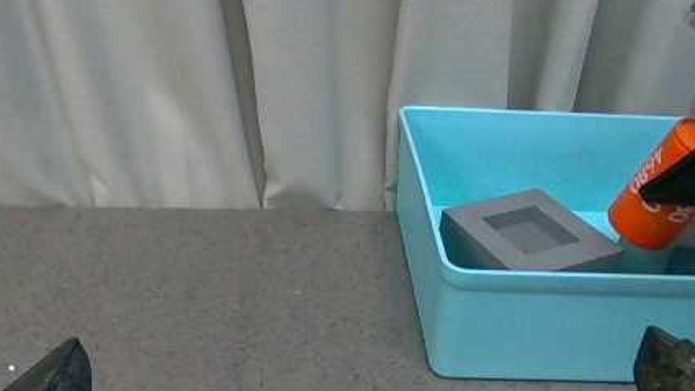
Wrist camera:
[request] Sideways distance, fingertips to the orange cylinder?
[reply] 22.9 centimetres right.
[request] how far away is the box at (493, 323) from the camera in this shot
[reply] 41.3 centimetres.
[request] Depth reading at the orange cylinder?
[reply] 43.7 centimetres.
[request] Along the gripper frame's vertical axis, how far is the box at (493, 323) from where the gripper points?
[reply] 18.8 centimetres down.
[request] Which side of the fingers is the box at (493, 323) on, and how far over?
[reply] 11.6 centimetres right.
